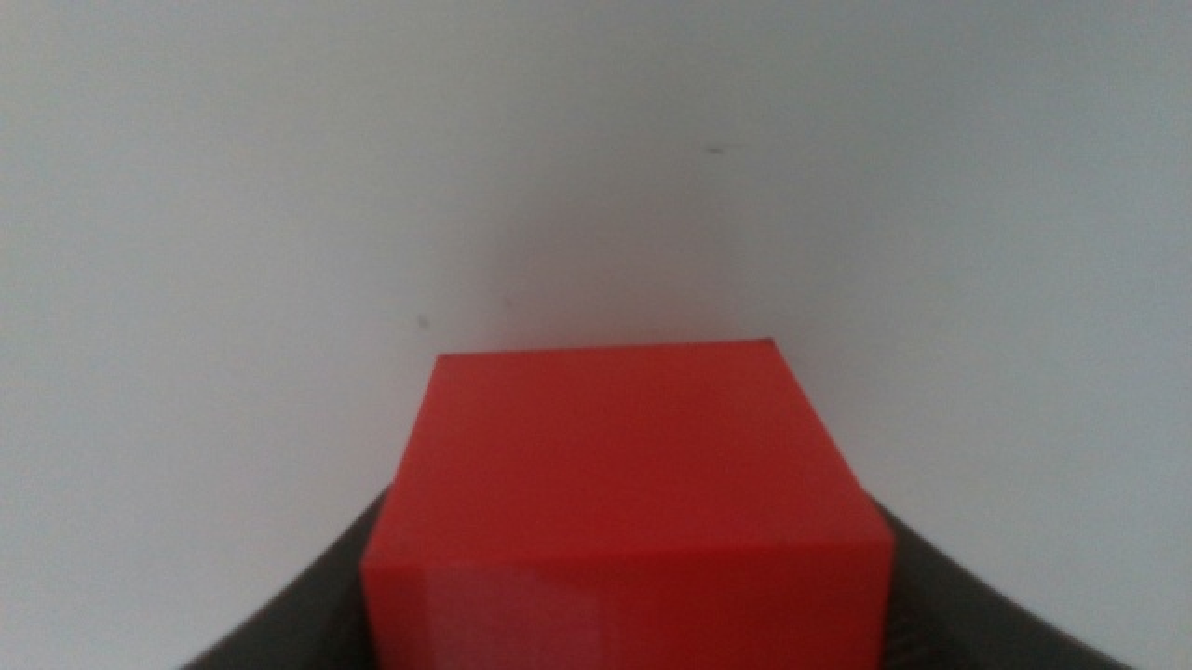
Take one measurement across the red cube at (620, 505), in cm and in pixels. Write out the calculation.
Real size ≈ 5.3 cm
Edge pixels: (384, 505), (872, 505)
Size in the image = 872 - 384 = 488 px
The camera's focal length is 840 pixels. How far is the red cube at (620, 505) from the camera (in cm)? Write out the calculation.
Distance = focal length × real size / size in the image = 840 × 5.3 / 488 = 9.1 cm
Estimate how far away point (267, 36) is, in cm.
12.2
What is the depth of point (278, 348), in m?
0.14
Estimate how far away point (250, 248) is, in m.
0.13
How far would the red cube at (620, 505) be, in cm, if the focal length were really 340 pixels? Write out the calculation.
Distance = focal length × real size / size in the image = 340 × 5.3 / 488 = 3.7 cm
